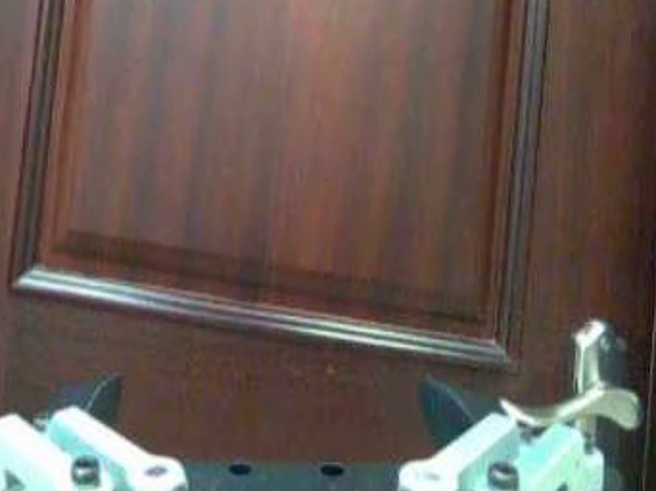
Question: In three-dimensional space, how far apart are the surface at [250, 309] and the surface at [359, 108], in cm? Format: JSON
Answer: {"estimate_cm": 15.6}

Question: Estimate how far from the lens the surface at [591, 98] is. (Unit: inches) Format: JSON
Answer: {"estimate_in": 22.1}

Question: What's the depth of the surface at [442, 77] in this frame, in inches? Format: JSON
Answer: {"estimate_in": 21.4}

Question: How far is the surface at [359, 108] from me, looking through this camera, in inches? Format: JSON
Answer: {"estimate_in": 21.0}

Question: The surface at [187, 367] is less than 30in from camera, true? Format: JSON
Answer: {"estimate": true}

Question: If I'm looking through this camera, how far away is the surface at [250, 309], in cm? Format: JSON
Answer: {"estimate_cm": 51.9}

